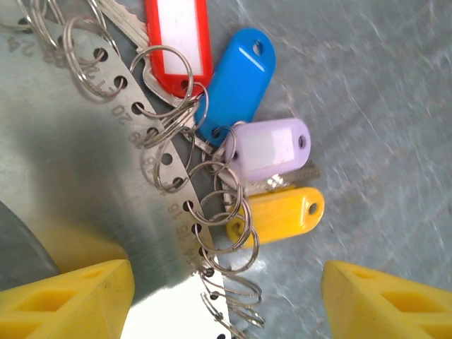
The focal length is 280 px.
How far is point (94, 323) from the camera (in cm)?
7.0
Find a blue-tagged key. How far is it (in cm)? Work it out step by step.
Location: (245, 70)
Endpoints: (211, 143), (262, 33)
Size in pixels = √((262 - 211)² + (143 - 33)²) = 121 px
Physical size ≈ 4.9 cm
Distance = focal length · physical size / size in pixels = 280 · 4.9 / 121 = 11.3 cm
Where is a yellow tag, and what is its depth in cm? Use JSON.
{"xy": [284, 215], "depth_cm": 11.8}
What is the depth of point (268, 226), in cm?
11.4
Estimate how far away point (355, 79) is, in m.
0.141
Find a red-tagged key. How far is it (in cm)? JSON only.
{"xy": [178, 22], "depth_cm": 9.5}
